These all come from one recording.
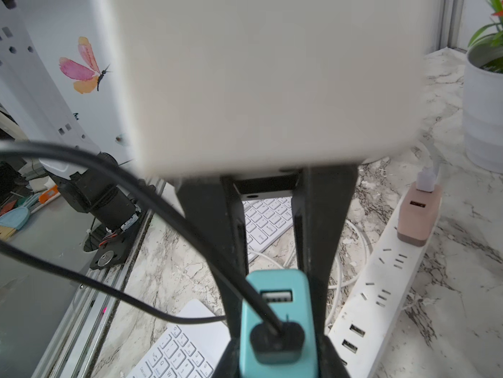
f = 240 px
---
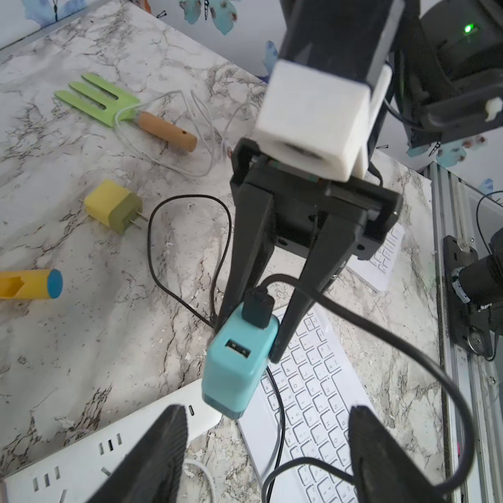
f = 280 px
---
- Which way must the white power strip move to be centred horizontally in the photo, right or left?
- Right
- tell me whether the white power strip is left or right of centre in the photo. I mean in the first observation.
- Right
